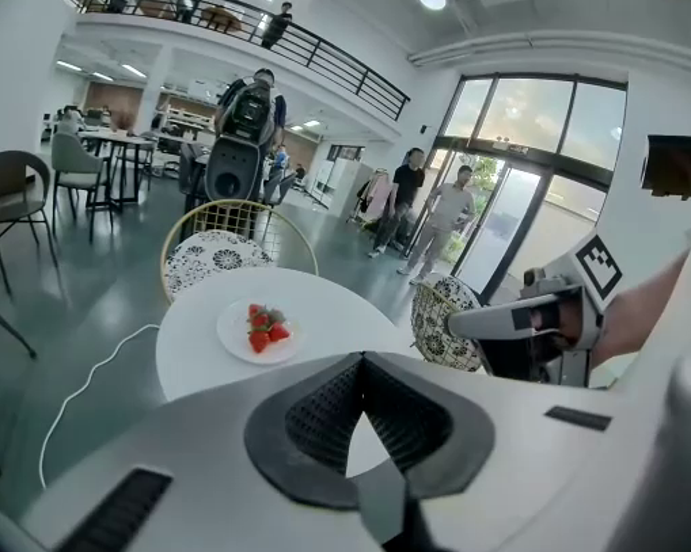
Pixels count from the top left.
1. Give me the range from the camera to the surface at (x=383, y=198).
Approx. 4.17 m.
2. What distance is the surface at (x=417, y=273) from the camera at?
Approx. 3.34 m.
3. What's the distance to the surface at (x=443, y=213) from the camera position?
Approx. 2.80 m.
